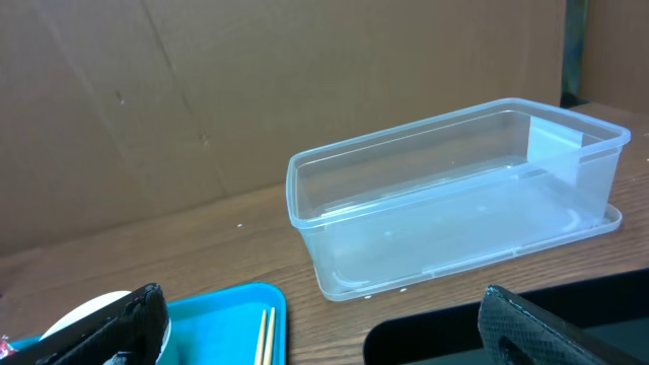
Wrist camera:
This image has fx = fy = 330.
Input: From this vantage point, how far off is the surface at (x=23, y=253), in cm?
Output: 66.0 cm
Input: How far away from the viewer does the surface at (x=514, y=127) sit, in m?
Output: 0.435 m
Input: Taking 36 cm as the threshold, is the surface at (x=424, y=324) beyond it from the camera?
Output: nope
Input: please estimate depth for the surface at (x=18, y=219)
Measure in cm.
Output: 63.6 cm
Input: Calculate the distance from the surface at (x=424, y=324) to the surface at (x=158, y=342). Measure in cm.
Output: 21.1 cm
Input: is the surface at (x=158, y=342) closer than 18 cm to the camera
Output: yep
